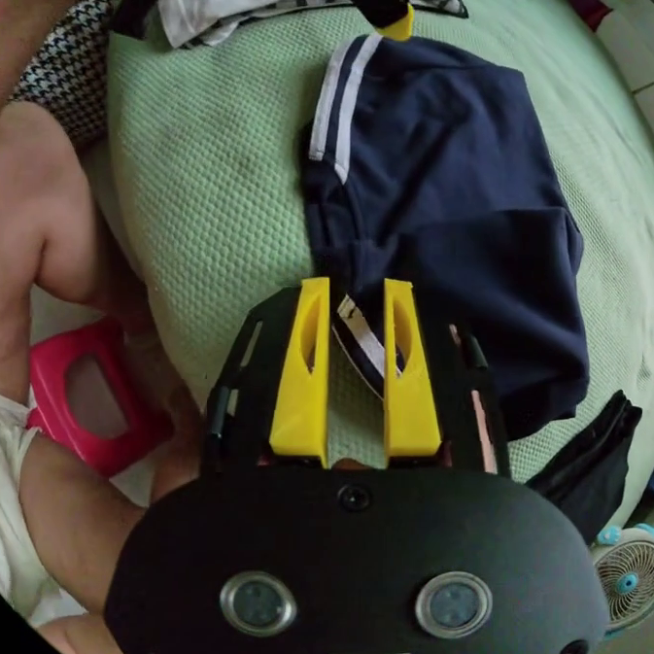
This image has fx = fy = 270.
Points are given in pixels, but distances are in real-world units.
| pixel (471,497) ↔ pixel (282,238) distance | 17.5 cm |
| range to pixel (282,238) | 17.9 cm |
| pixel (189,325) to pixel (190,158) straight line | 12.6 cm |
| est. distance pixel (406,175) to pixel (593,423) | 36.2 cm |
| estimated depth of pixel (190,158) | 17.2 cm |
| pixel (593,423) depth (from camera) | 21.9 cm |
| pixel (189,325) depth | 18.2 cm |
